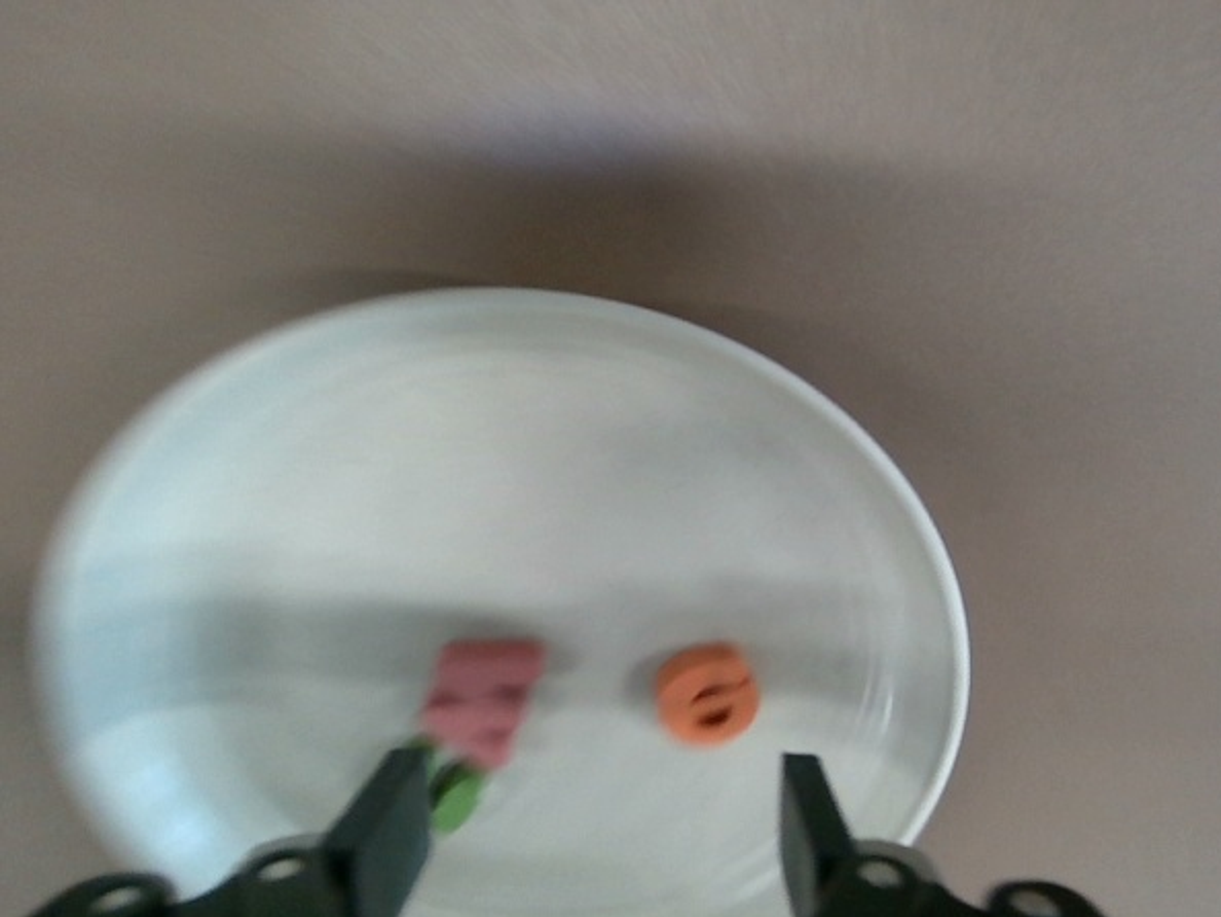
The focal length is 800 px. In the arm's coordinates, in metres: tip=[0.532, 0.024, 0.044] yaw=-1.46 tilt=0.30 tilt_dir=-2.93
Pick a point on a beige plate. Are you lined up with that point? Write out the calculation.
Beige plate: at (247, 473)
Spot straight below the gripper: (613, 680)
Error right in the image ≈ -0.074 m
Error up in the image ≈ 0.060 m
Image right, in the arm's axes = (cos(yaw), sin(yaw)) = (cos(-1.46), sin(-1.46)) = (0.111, -0.994)
Image up, in the arm's axes = (-sin(yaw), cos(yaw)) = (0.994, 0.111)
Move = error right · image right + error up · image up = -0.074 · (0.111, -0.994) + 0.060 · (0.994, 0.111) = (0.051, 0.080) m
Goal = tip + move = (0.532, 0.024) + (0.051, 0.080) = (0.583, 0.104) m
Length of the move = √(0.051² + 0.080²) = 0.095 m
Lined up (within 0.02 m)? 0.095 ≥ 0.02, so no
